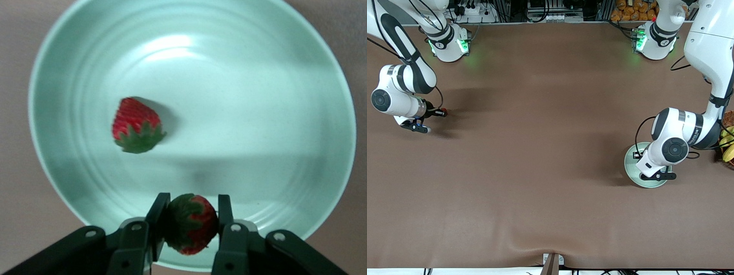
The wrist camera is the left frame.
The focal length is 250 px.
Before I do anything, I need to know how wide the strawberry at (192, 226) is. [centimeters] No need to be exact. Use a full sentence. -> The physical width of the strawberry at (192, 226) comes out to 3 centimeters.
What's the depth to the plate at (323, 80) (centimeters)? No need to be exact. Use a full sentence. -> In camera coordinates, the plate at (323, 80) has a depth of 13 centimeters.
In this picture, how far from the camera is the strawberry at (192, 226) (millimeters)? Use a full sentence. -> Along the camera's viewing axis, the strawberry at (192, 226) is 127 millimeters out.
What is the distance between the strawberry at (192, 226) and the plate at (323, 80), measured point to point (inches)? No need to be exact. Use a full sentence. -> Measured point to point, the strawberry at (192, 226) and the plate at (323, 80) are 4 inches apart.
